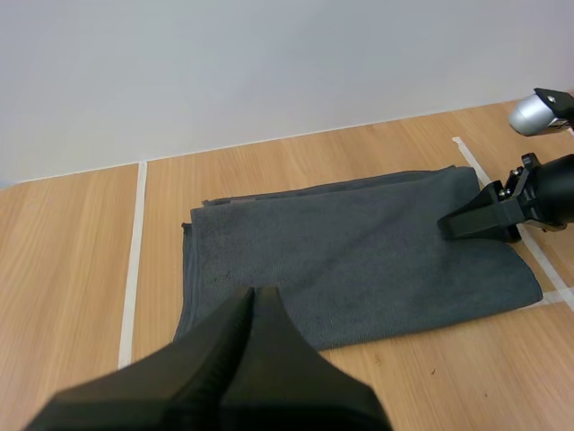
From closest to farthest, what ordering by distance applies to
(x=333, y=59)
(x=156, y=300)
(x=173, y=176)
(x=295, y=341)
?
(x=295, y=341) < (x=156, y=300) < (x=333, y=59) < (x=173, y=176)

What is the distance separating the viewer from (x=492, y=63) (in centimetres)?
47.6

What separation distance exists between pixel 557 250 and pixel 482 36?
27.7cm

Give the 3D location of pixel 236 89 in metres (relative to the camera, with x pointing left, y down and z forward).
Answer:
(0.071, -0.156, 0.436)

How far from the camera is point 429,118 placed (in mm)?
522

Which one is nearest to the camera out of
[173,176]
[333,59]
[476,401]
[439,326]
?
[476,401]

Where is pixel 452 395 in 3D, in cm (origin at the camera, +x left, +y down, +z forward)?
(-13.9, 15.8, 30.0)

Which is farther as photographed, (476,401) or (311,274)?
(311,274)

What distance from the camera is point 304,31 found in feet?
1.290

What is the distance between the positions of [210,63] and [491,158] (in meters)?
0.383

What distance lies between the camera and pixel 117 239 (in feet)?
1.383

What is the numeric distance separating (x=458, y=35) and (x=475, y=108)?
13.6 centimetres

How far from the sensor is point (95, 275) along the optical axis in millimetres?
393

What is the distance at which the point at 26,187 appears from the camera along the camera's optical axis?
48.4cm

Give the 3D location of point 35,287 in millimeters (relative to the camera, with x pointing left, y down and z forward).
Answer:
(289, 83, 387)

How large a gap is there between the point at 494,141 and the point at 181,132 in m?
0.434

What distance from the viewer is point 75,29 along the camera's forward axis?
1.140 feet

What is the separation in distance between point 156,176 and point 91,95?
12.5cm

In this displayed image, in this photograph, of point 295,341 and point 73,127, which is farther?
point 73,127

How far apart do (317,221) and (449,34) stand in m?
0.286

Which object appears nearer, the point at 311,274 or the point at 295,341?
the point at 295,341

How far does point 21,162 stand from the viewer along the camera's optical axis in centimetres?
46.3

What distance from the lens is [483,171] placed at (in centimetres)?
45.3
